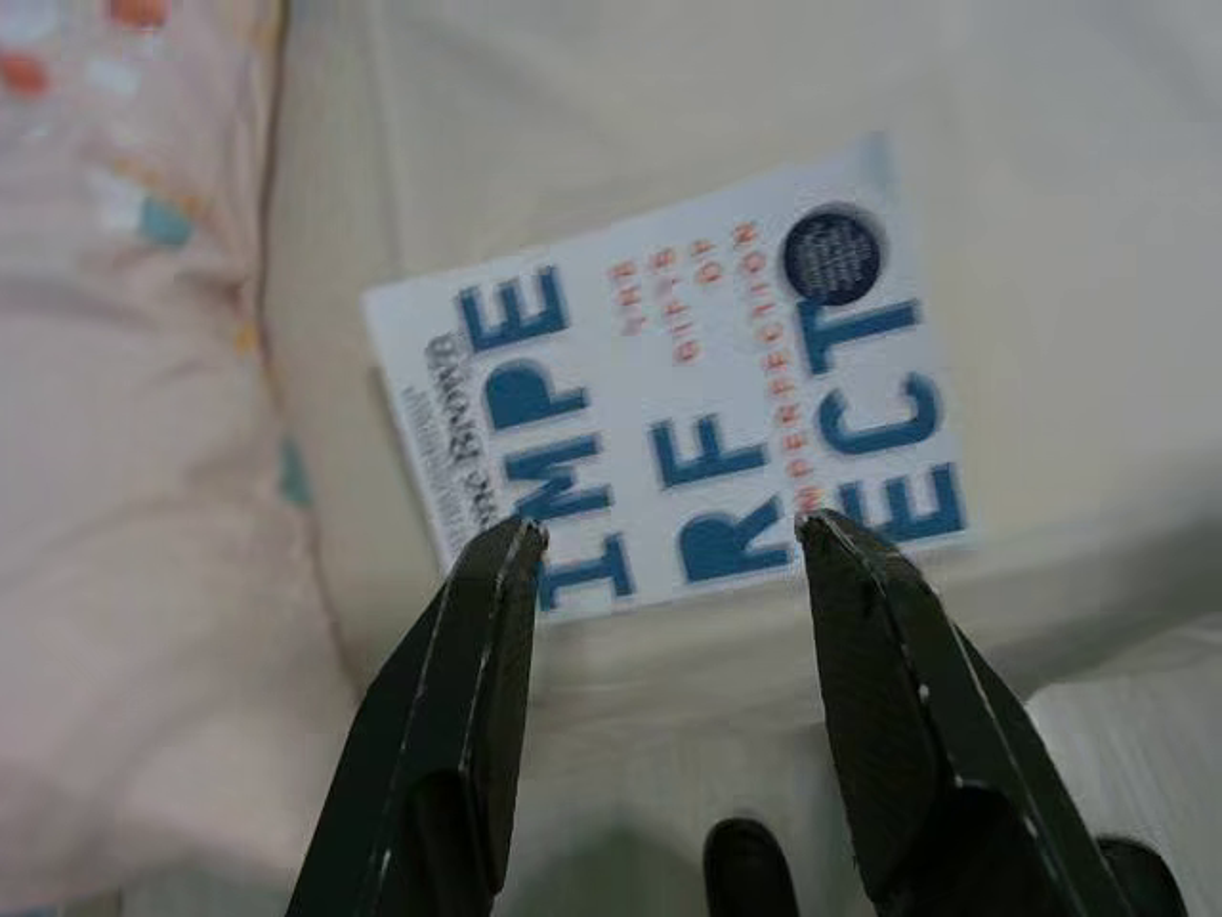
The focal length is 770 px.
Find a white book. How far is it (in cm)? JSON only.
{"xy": [688, 409], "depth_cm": 29.4}
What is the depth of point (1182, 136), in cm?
31.2
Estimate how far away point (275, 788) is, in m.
0.269
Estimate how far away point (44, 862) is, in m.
0.262
